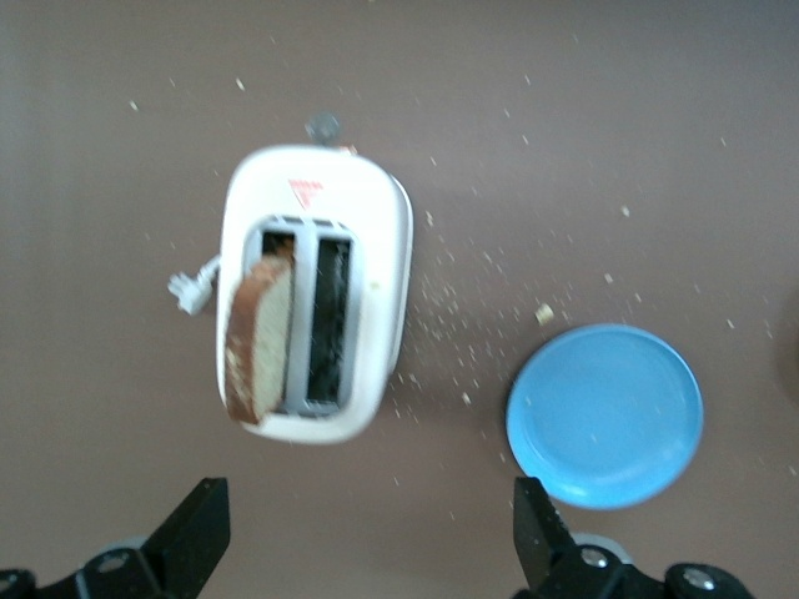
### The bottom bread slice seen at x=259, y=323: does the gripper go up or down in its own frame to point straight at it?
In the end effector's frame, the vertical direction toward the bottom bread slice seen at x=259, y=323 is up.

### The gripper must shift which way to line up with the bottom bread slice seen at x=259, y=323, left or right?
I'd say left.

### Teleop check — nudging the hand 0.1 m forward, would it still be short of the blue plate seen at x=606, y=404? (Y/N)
Y.

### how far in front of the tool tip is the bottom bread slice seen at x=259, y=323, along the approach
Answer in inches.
The bottom bread slice seen at x=259, y=323 is 5.2 in ahead.

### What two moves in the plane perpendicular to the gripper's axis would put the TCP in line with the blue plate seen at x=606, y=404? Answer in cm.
The sideways and vertical offset from the gripper's axis to the blue plate seen at x=606, y=404 is 22.5 cm to the right and 7.5 cm down.

